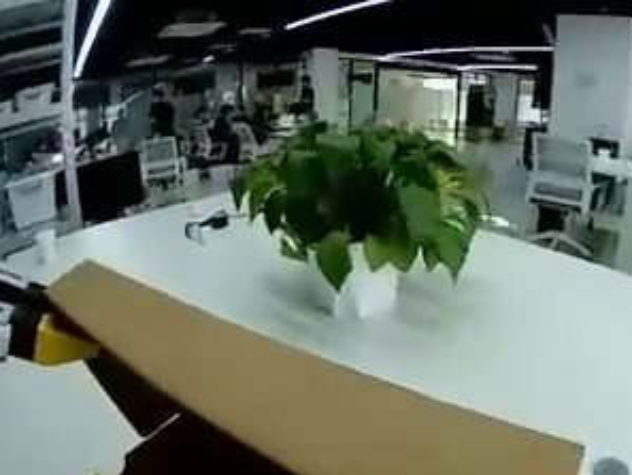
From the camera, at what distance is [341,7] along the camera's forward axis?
18.069ft

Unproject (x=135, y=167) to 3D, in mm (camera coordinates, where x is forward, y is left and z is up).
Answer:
(2794, 1216, 491)

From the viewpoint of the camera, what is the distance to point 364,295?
0.68 meters

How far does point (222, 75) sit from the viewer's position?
6427mm

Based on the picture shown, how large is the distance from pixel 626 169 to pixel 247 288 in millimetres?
2940

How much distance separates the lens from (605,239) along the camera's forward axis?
2.99 m

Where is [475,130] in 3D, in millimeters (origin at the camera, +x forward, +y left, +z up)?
(5788, -2100, 1520)

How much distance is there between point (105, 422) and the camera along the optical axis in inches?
18.99

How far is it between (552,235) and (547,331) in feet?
9.63

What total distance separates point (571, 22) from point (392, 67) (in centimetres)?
265.8

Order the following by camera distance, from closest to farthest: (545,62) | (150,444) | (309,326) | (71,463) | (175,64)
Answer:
(150,444), (71,463), (309,326), (545,62), (175,64)

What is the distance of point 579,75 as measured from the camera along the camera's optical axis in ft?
14.73

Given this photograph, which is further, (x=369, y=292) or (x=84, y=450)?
(x=369, y=292)

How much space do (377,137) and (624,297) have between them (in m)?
0.55

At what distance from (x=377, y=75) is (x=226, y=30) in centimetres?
242.0

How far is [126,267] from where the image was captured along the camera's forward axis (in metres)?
1.04

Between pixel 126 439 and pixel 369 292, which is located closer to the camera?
pixel 126 439

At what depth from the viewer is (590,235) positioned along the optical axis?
10.076 ft

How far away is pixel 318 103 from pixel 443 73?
6.240 ft

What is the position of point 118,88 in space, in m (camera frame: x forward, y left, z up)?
(5.935, 3.016, 2.235)

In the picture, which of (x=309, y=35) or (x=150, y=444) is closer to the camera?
(x=150, y=444)

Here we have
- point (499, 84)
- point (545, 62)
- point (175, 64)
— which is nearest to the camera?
point (545, 62)

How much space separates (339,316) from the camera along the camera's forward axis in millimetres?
696
